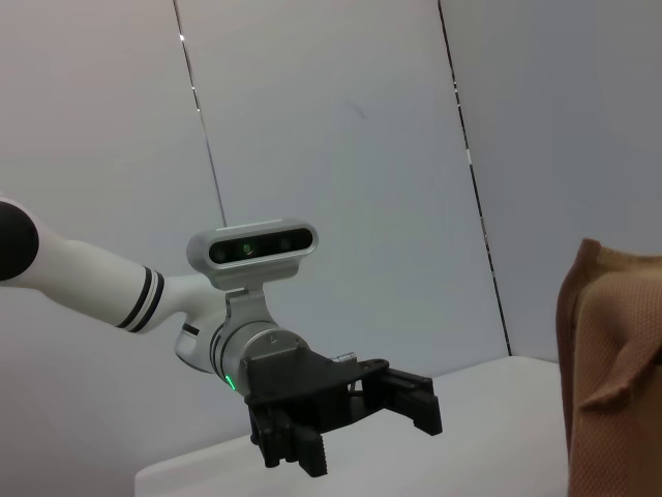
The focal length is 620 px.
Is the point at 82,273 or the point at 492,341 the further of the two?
the point at 492,341

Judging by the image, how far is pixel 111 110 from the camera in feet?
2.804

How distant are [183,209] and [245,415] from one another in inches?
11.98

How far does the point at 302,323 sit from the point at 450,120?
40.5 centimetres

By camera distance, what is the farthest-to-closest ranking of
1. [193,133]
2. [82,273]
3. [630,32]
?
[193,133] → [630,32] → [82,273]

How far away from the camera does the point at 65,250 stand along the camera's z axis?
545 mm

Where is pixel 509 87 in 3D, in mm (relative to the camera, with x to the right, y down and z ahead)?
(250, -237, 919)

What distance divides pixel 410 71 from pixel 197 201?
394mm

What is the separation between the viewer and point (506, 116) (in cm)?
93.7

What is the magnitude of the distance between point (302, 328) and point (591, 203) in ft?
1.436

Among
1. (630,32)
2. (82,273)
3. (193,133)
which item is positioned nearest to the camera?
(82,273)

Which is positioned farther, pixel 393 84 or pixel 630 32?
pixel 393 84

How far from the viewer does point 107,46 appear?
2.805 feet

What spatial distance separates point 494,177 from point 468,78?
163 millimetres

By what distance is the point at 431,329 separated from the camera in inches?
39.34

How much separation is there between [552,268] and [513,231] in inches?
3.58

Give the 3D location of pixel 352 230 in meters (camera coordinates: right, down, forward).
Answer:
(0.022, -0.030, 0.960)

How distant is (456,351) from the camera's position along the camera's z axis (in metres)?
1.012

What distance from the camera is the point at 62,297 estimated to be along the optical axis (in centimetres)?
55.6

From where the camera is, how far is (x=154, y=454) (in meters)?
0.854

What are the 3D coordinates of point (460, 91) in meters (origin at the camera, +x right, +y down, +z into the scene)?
(0.199, -0.256, 1.019)

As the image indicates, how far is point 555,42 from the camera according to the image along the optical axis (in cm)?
82.3

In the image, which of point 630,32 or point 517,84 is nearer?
point 630,32
